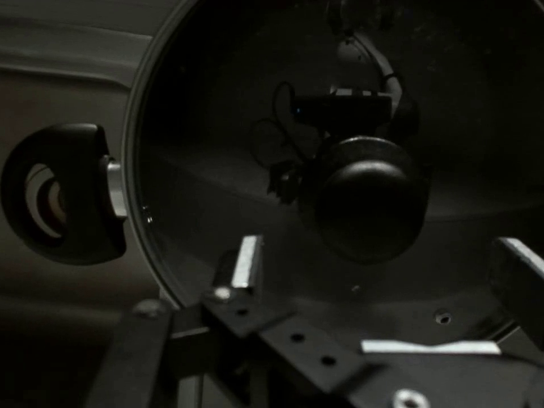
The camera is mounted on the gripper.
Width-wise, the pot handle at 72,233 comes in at 6 cm.
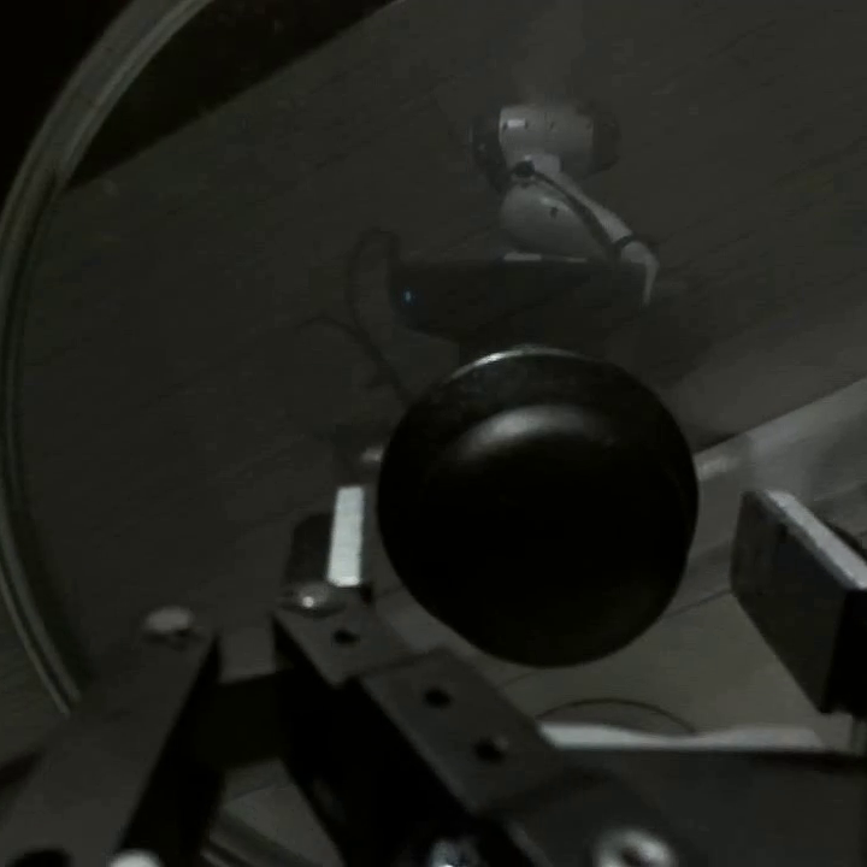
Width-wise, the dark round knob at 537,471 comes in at 5 cm.
